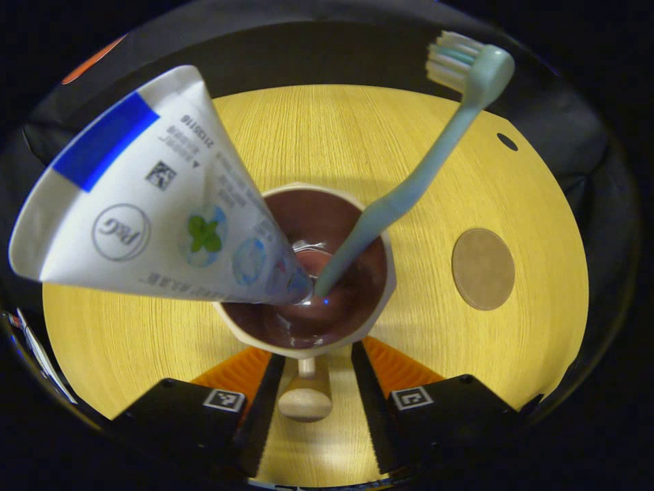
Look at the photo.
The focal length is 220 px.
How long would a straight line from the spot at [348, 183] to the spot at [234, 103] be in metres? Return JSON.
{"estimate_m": 0.264}
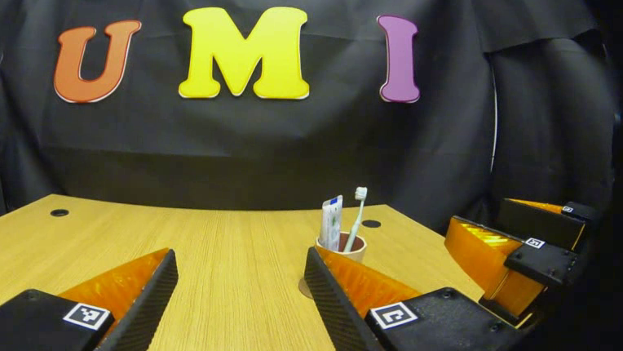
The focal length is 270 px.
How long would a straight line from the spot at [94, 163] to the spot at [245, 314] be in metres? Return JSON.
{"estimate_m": 0.533}
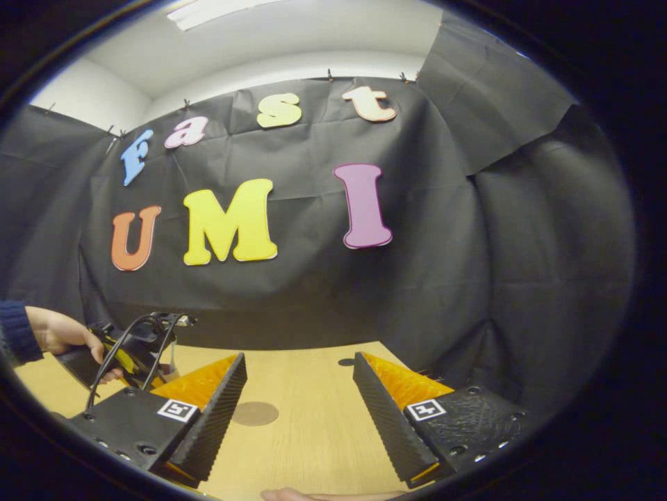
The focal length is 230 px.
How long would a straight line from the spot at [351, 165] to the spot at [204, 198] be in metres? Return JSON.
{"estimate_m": 0.568}
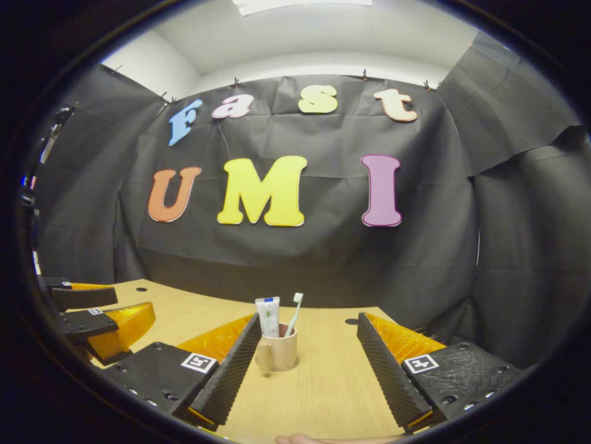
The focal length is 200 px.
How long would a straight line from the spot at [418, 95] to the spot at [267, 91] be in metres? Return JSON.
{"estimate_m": 0.891}
